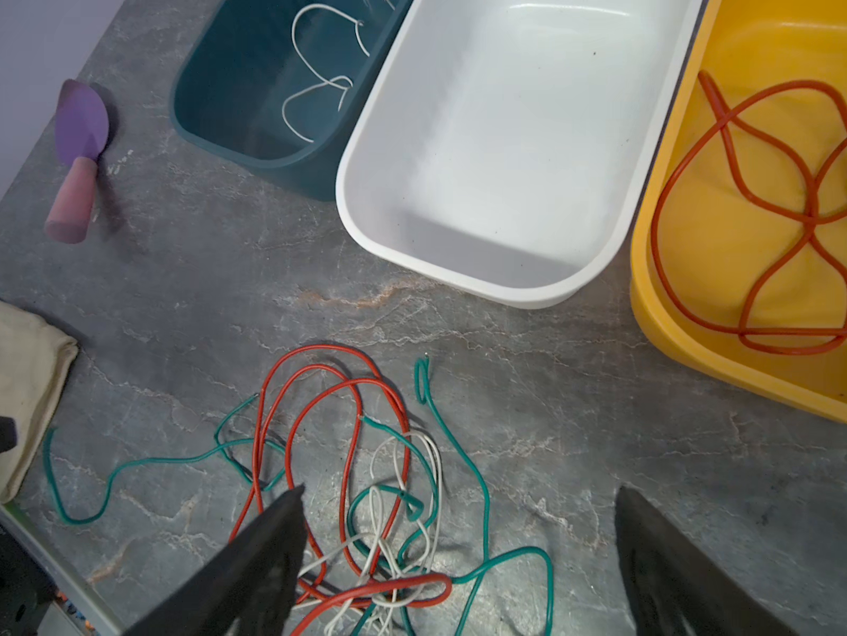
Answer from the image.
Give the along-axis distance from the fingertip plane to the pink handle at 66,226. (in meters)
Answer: 0.254 m along the approach axis.
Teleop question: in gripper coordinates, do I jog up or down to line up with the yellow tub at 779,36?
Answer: Go up.
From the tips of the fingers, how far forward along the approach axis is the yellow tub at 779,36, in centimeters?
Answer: Looks like 21.1 cm.
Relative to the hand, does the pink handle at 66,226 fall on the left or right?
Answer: Looks like left.
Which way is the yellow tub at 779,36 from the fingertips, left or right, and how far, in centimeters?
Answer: Probably 20.8 cm to the right.
